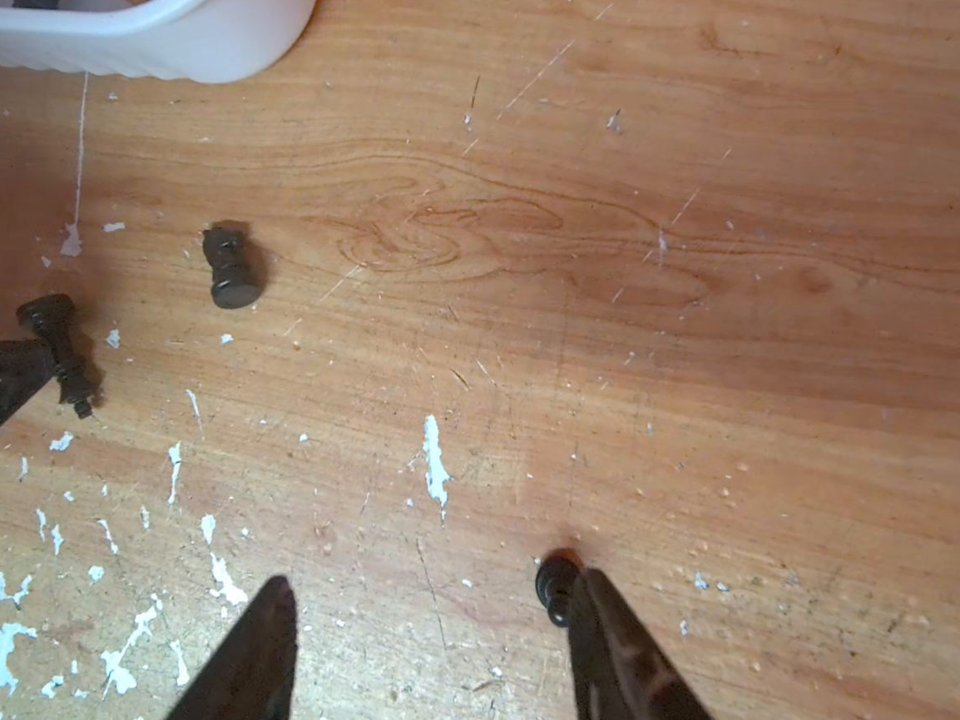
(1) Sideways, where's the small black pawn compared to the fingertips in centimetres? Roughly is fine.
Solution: 4 centimeters right
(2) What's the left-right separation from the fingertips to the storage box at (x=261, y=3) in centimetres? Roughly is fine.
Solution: 6 centimeters left
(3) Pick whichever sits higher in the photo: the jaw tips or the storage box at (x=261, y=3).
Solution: The storage box at (x=261, y=3)
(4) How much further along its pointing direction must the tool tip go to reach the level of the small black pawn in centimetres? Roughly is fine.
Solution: Approx. 6 centimeters
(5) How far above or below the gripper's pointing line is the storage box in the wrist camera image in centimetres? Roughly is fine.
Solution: 8 centimeters up
